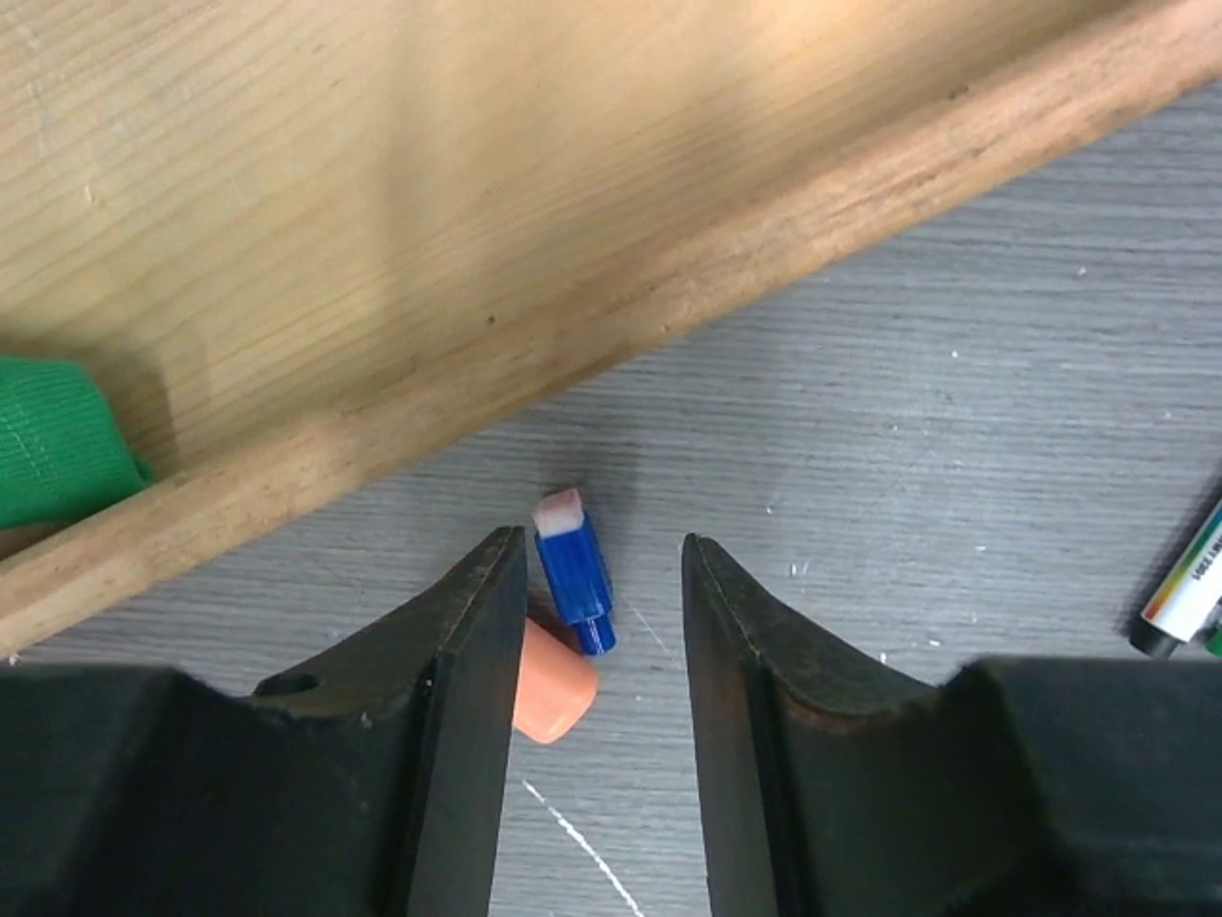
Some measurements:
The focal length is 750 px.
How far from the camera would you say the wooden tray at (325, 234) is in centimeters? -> Looks like 16.5 centimeters.
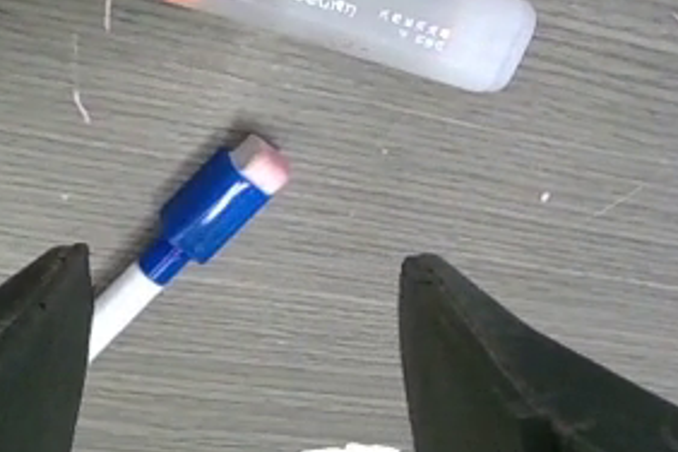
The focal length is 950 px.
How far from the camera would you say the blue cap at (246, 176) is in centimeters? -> Looks like 20.7 centimeters.
